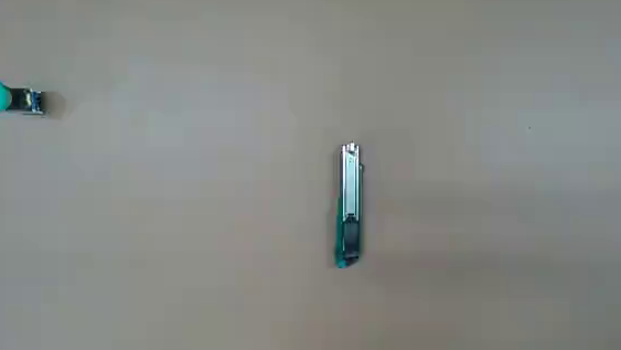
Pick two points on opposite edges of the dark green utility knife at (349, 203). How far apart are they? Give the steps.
Actual size: about 16.8 cm
Endpoints: (347, 265), (351, 143)
Size in pixels = sqrt((351 - 347)^2 + (265 - 143)^2) = 122 px
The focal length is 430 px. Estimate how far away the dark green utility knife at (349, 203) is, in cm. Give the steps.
Distance = focal length * actual size / size in pixels = 430 * 16.8 / 122 = 59.2 cm
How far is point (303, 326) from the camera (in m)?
0.63
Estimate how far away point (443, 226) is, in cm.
60.0
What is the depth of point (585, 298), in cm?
61.2
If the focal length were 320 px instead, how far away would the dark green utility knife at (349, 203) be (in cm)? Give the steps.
Distance = focal length * actual size / size in pixels = 320 * 16.8 / 122 = 44.1 cm
